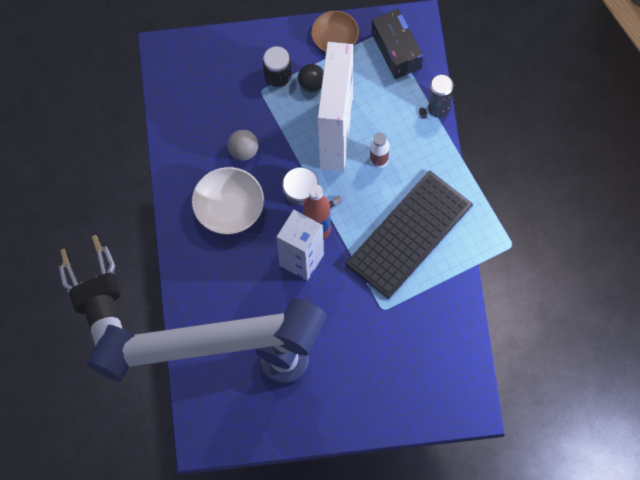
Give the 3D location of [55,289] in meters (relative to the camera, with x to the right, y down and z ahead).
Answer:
(-0.719, 0.135, 5.078)

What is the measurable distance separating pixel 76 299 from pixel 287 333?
48.1 cm

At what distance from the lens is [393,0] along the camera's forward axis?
5369mm

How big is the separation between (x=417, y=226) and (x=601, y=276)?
975 mm

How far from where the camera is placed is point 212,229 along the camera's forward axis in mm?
4255

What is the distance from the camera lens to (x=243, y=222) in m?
4.285

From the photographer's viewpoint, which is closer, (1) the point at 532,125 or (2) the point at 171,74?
(2) the point at 171,74

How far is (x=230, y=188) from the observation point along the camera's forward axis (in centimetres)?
432.0

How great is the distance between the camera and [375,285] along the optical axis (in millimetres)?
4218

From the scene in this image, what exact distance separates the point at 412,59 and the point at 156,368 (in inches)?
46.97

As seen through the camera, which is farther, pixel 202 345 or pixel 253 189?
pixel 253 189

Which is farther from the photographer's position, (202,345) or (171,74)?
(171,74)

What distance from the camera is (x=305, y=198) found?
14.020 ft

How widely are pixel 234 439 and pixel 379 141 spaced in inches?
29.31

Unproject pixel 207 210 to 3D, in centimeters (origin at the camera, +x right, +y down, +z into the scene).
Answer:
(-25.9, -6.8, 429.9)

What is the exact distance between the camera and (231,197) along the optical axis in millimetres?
4313

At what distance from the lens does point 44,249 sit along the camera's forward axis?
5.119 metres
